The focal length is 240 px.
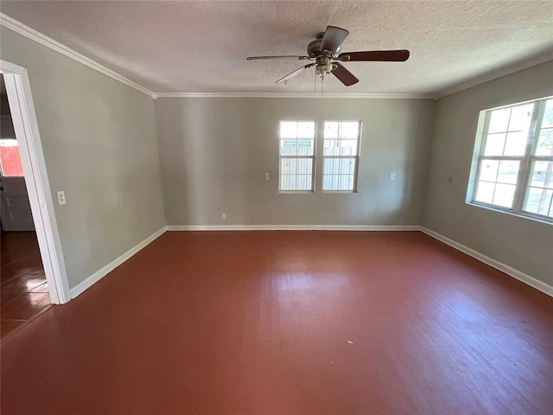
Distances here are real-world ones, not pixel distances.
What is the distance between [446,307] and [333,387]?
162cm

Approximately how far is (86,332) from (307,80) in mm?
3946

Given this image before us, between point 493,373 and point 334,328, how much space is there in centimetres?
111

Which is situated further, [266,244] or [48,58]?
[266,244]

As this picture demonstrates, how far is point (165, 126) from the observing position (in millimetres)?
4504

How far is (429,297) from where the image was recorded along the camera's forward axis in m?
2.59

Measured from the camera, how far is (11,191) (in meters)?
4.38

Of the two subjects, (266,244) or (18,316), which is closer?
(18,316)

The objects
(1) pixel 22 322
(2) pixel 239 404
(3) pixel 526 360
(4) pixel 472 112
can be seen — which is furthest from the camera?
(4) pixel 472 112

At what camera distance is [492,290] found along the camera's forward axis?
2.71 m

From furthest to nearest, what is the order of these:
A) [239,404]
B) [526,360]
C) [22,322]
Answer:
1. [22,322]
2. [526,360]
3. [239,404]

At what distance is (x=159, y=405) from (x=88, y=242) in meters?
2.12

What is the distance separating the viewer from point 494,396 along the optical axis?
1504 mm

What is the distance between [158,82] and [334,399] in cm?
437

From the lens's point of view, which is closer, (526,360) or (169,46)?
(526,360)

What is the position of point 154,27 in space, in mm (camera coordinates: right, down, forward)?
(-1032, -1521, 2002)

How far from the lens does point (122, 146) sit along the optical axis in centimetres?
343

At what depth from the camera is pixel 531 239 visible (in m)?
2.83

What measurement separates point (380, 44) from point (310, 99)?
2.20m

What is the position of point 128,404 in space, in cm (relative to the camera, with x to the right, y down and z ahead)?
(-90, 119, 144)

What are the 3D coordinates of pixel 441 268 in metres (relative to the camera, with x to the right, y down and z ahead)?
(2.29, 0.84, 3.28)

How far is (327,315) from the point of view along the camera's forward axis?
2299mm

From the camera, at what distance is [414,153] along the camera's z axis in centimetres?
467
